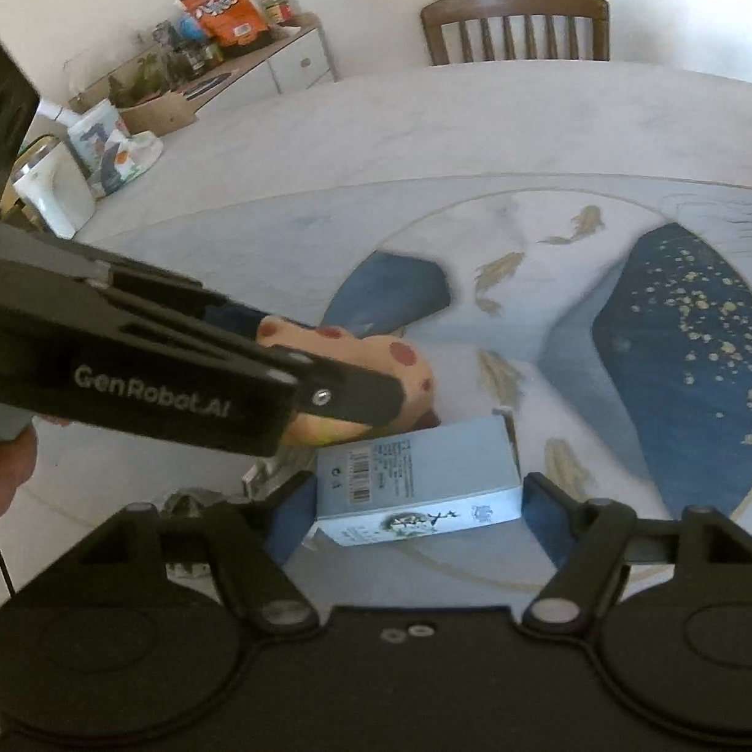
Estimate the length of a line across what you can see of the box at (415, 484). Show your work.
Actual size ≈ 3.5 cm
Edge pixels: (406, 433), (425, 535)
Size in the image = √((425 − 406)² + (535 − 433)²) = 104 px
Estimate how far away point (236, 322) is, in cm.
16.8
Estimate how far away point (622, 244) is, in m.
0.243
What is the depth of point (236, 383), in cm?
9.0
